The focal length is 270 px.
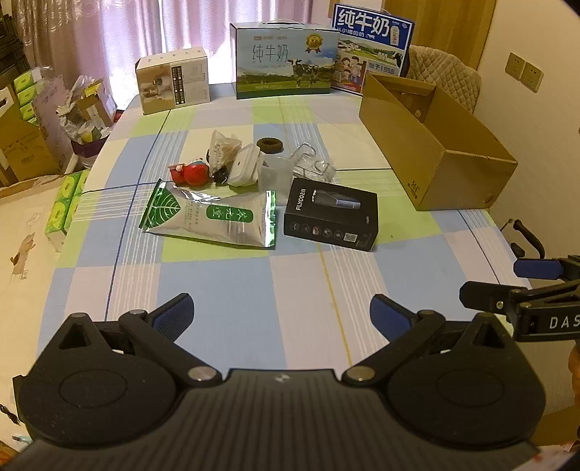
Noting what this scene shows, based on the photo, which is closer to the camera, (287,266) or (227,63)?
(287,266)

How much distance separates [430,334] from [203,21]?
1.678 m

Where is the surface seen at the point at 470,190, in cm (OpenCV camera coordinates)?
(34.1, -7.2, 40.0)

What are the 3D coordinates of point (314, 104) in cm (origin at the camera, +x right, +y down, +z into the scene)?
(8.5, -33.2, 65.8)

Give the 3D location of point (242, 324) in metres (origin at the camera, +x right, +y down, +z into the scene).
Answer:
(-0.046, 0.108, 0.295)

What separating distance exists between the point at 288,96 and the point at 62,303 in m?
0.705

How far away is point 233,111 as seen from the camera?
60.9cm

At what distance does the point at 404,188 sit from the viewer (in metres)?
0.463

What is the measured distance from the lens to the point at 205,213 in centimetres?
34.8

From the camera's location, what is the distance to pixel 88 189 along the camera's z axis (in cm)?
42.2

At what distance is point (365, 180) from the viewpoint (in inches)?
18.68

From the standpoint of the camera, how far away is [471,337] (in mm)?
66

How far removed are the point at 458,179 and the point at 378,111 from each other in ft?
0.787

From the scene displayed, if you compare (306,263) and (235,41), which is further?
(235,41)

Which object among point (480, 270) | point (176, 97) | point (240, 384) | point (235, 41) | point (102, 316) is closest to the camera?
point (240, 384)

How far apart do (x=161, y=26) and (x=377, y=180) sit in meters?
1.469

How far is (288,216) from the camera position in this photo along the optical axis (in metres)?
0.354

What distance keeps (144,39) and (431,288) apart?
1728 millimetres

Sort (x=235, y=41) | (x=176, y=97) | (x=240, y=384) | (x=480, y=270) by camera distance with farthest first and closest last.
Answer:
1. (x=176, y=97)
2. (x=235, y=41)
3. (x=480, y=270)
4. (x=240, y=384)

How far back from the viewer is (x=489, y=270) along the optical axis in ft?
1.156

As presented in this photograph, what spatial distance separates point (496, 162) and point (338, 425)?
500 mm

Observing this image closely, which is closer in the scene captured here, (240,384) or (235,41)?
(240,384)

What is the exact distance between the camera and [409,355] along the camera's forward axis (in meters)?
0.066
